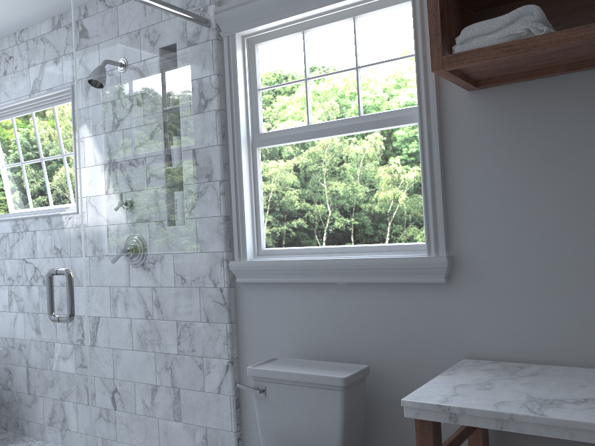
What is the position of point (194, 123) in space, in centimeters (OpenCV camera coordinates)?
(-106, -103, 609)

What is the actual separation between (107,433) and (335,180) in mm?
10935

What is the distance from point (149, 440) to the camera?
184 inches

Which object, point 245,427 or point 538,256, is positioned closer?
point 538,256

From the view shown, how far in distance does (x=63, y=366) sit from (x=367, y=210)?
417 inches

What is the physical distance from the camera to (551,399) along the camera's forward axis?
1.56m

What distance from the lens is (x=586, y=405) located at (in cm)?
149

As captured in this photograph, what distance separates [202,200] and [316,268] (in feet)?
11.5

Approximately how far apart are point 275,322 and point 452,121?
44.4 inches

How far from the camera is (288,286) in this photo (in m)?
2.53

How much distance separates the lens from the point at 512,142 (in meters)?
1.99

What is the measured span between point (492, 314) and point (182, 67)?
5096 millimetres

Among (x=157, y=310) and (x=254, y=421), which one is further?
(x=157, y=310)

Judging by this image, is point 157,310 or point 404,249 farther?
point 157,310

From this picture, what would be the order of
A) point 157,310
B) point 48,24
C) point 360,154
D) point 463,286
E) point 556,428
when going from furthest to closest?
point 360,154 → point 48,24 → point 157,310 → point 463,286 → point 556,428

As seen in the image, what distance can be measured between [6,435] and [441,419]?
169 inches

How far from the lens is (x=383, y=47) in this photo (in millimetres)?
15308

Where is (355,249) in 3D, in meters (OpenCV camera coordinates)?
(0.24, 0.11, 2.38)

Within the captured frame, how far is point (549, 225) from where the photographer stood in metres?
1.93

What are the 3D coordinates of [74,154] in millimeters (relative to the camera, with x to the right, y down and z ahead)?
(-2107, -649, 5585)

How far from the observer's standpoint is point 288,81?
619 inches

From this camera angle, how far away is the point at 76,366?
4.78 metres

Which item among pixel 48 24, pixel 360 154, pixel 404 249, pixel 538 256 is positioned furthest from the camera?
pixel 360 154
